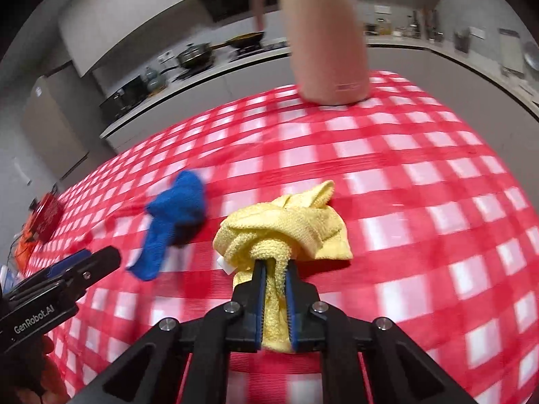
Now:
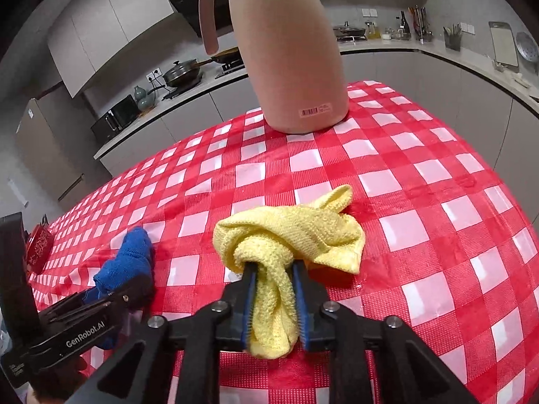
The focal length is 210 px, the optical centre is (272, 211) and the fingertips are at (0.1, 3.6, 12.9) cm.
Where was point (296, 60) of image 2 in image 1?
[335, 44]
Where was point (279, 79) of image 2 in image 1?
[320, 58]
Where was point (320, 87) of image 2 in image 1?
[352, 68]
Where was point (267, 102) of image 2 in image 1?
[306, 77]
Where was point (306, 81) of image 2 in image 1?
[341, 62]
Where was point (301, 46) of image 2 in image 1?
[339, 34]
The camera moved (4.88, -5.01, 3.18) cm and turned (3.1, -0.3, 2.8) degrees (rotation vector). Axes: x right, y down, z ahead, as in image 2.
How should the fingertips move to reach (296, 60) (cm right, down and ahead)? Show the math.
In image 1: (335, 44)
Lens distortion: too large to triangulate
Depth ~ 18.5 cm
Right of the camera ~ 2.6 cm
Down from the camera ~ -16.6 cm
Offset = (right, down, depth) - fingertips = (2.6, -16.6, 18.5) - (0.1, 3.6, 12.9) = (2.5, -20.2, 5.6) cm
Between the fingers? no
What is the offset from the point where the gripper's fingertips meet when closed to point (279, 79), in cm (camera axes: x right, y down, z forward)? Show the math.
In image 1: (320, 58)
Lens distortion: too large to triangulate
Depth ~ 20.7 cm
Right of the camera ~ 0.8 cm
Down from the camera ~ -15.3 cm
Offset = (right, down, depth) - fingertips = (0.8, -15.3, 20.7) - (0.1, 3.6, 12.9) = (0.7, -18.9, 7.8) cm
Between the fingers? no
